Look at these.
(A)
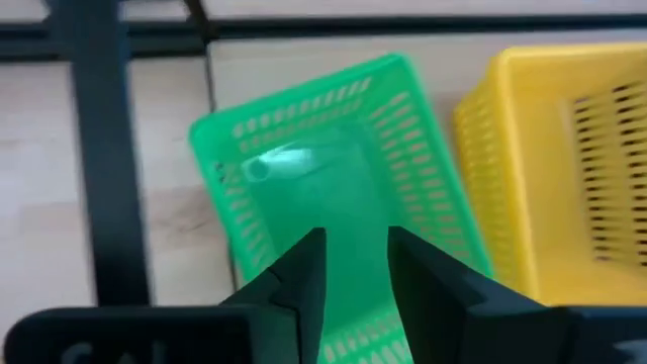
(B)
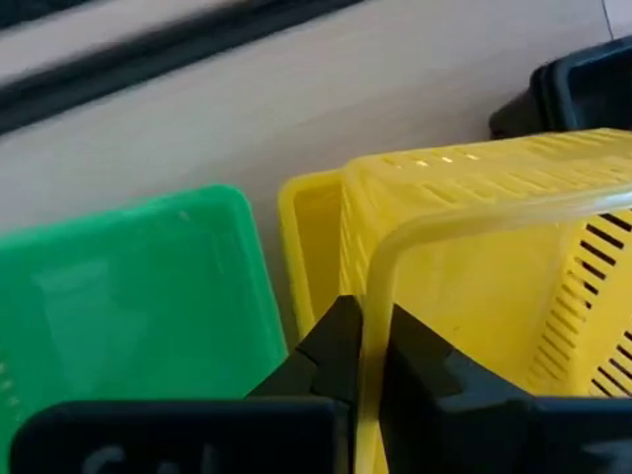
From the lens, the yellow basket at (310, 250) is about 208 millimeters away.
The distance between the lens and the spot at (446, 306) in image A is 65 millimeters.
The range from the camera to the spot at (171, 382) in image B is 205 millimeters.
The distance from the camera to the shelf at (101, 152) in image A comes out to 64 millimeters.
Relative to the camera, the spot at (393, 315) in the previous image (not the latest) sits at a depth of 219 millimeters.
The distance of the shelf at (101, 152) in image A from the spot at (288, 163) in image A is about 150 millimeters.
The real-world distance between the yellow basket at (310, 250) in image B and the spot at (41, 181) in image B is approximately 121 millimeters.
